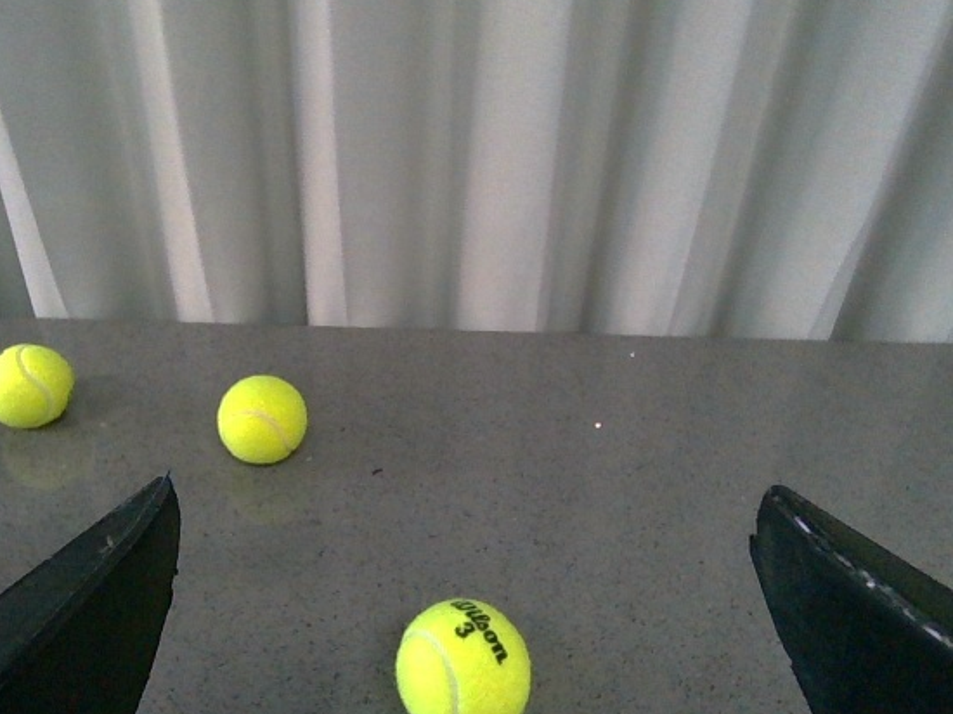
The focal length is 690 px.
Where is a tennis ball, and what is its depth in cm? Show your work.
Location: (461, 666)
Edge pixels: (395, 671), (529, 671)
Size in the image = 529 − 395 = 134 px
Actual size ≈ 6.5 cm
Distance = focal length × actual size / size in the image = 690 × 6.5 / 134 = 33.5 cm
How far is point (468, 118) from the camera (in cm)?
64.2
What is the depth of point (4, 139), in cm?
61.4
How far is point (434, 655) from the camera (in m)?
0.323
